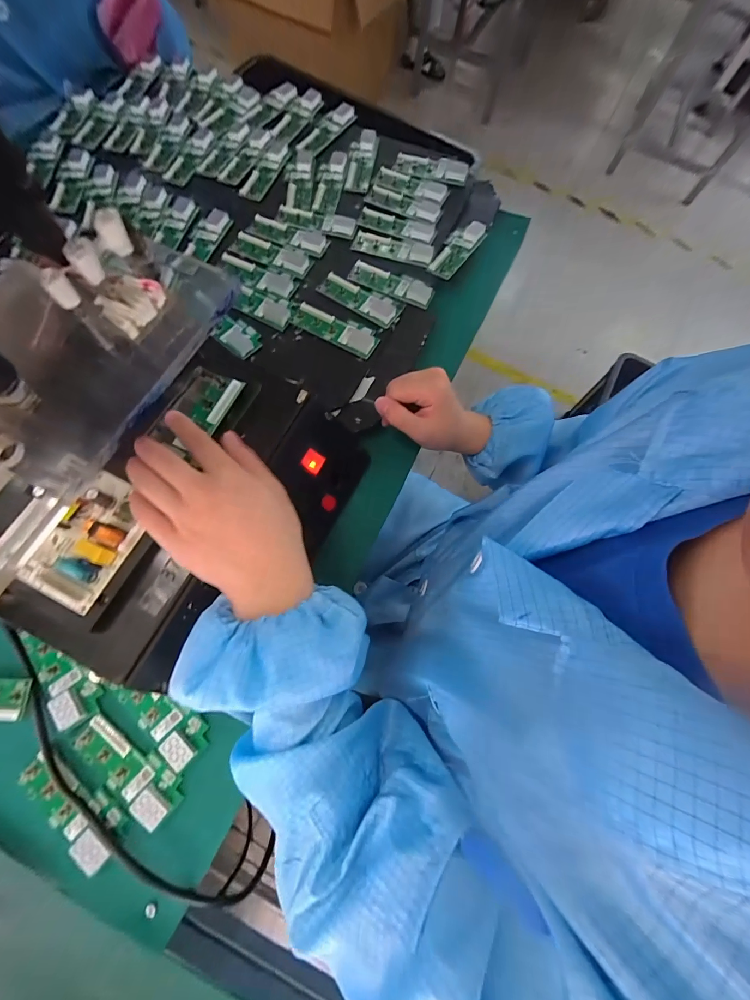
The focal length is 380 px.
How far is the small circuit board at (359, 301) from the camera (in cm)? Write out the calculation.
Edge pixels: (324, 279), (397, 320)
Actual size ≈ 9.6 cm
Size in the image = sqrt((397 - 324)^2 + (320 - 279)^2) = 84 px
Depth = focal length * actual size / size in the image = 380 * 9.6 / 84 = 43.4 cm
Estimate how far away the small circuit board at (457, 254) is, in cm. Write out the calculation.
Edge pixels: (479, 222), (434, 276)
Actual size ≈ 8.6 cm
Size in the image = sqrt((479 - 434)^2 + (276 - 222)^2) = 70 px
Depth = focal length * actual size / size in the image = 380 * 8.6 / 70 = 46.7 cm
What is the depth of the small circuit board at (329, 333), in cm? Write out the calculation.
Edge pixels: (291, 309), (375, 347)
Actual size ≈ 10.4 cm
Size in the image = sqrt((375 - 291)^2 + (347 - 309)^2) = 92 px
Depth = focal length * actual size / size in the image = 380 * 10.4 / 92 = 43.0 cm
